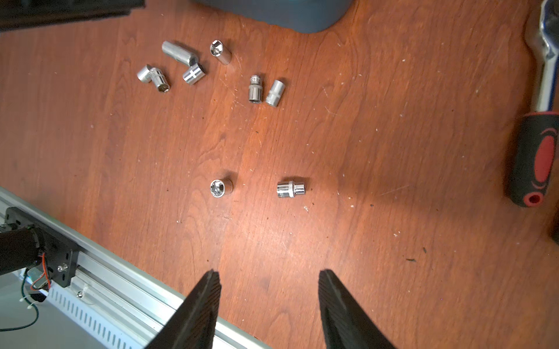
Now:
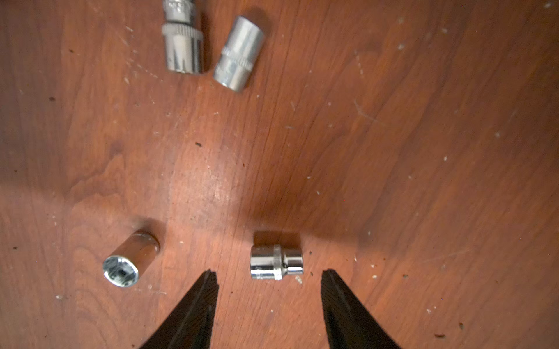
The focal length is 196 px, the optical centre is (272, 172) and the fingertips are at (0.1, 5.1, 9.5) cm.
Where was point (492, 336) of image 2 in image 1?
[454, 261]
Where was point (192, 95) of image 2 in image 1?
[256, 111]
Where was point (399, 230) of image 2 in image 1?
[361, 172]
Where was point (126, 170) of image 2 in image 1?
[224, 146]
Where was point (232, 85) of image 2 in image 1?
[272, 103]
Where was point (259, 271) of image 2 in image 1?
[281, 191]
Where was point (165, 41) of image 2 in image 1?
[249, 90]
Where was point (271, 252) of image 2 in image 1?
[287, 182]
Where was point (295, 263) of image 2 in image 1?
[300, 188]
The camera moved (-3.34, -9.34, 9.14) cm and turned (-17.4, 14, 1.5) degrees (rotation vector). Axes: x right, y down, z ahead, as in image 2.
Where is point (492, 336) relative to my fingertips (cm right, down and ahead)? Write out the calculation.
In image 1: (454, 261)
Lens distortion: small
With the camera's turn undone = (454, 261) rotated by (17.4, -14, -1.5) degrees = (372, 185)
Parallax in y = 185 - 336 = -151 px
Pixels from centre = 185 - 172 = 13 px
Depth = (focal length * move down - pixels from centre * move ahead) / parallax = (196 * (-9.34) - 13 * 9.14) / (-151) = (-1830.64 - 118.82) / (-151) = -1949.46 / (-151) = 12.9 cm
Right of the camera ~ 14.5 cm
Down from the camera ~ 10.1 cm
Offset = (right, down, depth) - fingertips = (14.5, 10.1, 12.9) - (0.1, 5.1, 9.5) = (14.4, 5.0, 3.4) cm
Between the fingers? no
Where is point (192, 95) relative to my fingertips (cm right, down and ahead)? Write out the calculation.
In image 1: (256, 111)
Lens distortion: small, but non-square pixels can throw off triangulation
Depth ~ 9.4 cm
Right of the camera ~ -3.8 cm
Down from the camera ~ -3.5 cm
Offset = (right, down, depth) - fingertips = (-3.8, -3.5, 9.4) - (0.1, 5.1, 9.5) = (-3.9, -8.6, -0.1) cm
Between the fingers? no
